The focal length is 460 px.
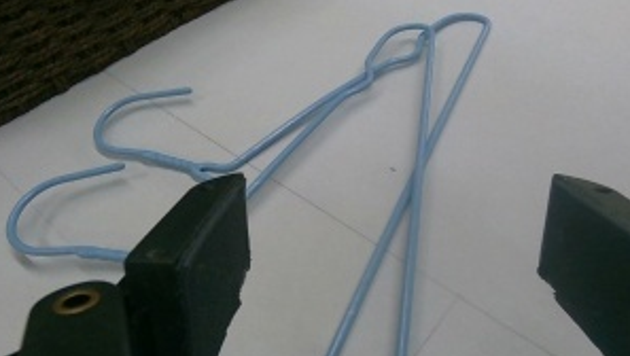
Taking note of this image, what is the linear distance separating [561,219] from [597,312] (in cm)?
1.9

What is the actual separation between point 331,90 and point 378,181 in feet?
0.273

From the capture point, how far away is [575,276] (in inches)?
3.33

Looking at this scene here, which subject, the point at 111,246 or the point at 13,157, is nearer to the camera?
the point at 111,246

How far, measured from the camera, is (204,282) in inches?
3.01

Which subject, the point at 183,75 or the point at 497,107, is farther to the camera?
the point at 183,75

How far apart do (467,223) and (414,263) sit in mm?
35

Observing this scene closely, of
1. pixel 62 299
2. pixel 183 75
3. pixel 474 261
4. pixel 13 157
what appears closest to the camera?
pixel 62 299

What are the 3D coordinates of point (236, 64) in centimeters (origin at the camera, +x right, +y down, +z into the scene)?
(-5.4, -7.9, 32.7)

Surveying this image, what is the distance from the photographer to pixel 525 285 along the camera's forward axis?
19.0cm

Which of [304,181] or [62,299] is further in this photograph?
[304,181]

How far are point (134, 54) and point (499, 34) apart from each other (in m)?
0.264

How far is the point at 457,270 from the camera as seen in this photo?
0.199m

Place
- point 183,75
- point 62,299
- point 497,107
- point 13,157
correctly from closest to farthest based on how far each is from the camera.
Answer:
point 62,299, point 497,107, point 13,157, point 183,75

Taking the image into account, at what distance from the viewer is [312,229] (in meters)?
0.226

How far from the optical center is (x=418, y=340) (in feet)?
0.597

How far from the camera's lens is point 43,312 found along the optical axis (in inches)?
2.62

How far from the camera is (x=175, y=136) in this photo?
28.4cm

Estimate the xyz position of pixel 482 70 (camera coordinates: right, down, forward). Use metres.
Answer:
(0.108, -0.069, 0.288)

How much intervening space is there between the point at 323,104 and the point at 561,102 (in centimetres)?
14.2

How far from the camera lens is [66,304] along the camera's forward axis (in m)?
0.069

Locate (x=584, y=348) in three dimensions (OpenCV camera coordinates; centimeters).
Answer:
(10.4, 6.6, 16.9)

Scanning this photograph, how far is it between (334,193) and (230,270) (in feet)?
0.500
